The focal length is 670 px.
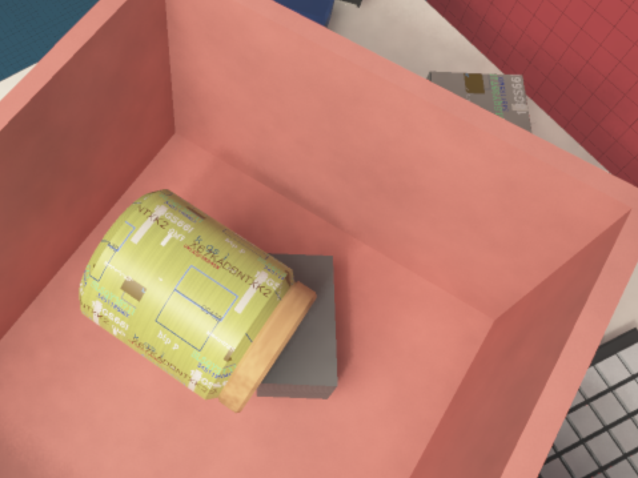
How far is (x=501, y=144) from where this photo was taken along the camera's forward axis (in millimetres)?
357

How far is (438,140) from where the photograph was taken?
1.241 feet

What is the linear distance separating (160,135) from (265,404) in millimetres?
214

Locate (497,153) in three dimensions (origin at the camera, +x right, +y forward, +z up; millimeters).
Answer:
(89, 364, 43)

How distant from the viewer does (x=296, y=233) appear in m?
0.503

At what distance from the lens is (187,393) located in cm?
43.9

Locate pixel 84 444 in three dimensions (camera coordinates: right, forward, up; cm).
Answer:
(-15.1, 41.4, -13.3)

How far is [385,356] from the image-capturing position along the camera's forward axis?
0.472 metres

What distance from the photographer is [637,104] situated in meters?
0.812

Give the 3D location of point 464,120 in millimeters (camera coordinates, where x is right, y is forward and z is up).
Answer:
(71, 357, 59)

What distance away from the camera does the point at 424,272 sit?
495mm

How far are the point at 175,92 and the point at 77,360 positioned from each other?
0.202m

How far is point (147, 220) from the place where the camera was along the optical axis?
1.142ft

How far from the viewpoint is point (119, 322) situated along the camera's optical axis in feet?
1.145
